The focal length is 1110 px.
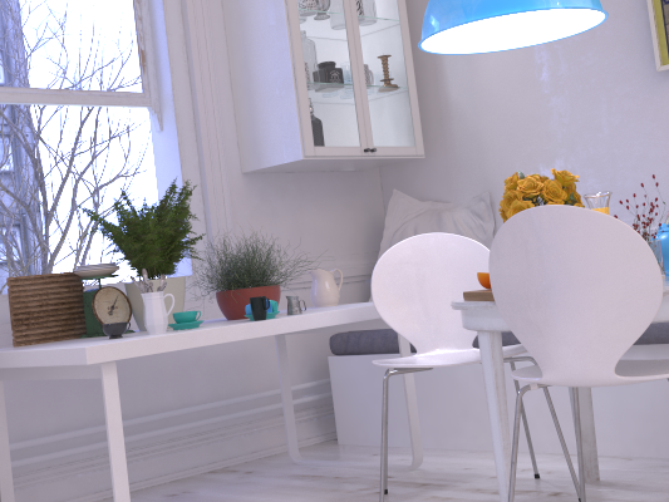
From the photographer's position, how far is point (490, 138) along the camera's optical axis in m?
5.17

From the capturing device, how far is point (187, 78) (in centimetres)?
481

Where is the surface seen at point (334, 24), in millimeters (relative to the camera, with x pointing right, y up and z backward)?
(-1, 1000, -4895)

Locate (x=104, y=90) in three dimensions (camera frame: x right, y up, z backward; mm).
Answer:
(-968, 675, -4614)

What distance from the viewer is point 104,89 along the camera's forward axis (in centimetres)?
462

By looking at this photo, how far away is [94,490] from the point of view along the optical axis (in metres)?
4.18

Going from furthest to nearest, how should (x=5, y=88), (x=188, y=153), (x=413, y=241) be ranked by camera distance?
(x=188, y=153) > (x=5, y=88) > (x=413, y=241)

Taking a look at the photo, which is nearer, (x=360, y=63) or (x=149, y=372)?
(x=149, y=372)

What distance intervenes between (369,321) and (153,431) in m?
0.97

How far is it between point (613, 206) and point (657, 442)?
1211 millimetres

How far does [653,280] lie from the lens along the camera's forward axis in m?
2.49

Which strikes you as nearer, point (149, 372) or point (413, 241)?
point (413, 241)

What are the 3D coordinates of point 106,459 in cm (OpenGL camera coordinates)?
(-88, -81, -427)

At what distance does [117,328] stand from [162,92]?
65.5 inches

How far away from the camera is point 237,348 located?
4.82 meters

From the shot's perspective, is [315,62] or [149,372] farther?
[315,62]

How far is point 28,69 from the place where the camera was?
435cm

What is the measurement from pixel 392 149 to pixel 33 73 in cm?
166

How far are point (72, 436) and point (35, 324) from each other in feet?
1.83

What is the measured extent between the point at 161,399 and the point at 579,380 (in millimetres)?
2292

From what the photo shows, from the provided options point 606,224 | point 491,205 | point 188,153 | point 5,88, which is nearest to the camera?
point 606,224

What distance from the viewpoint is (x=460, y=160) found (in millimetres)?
5294

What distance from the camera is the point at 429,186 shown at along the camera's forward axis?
5.42 meters
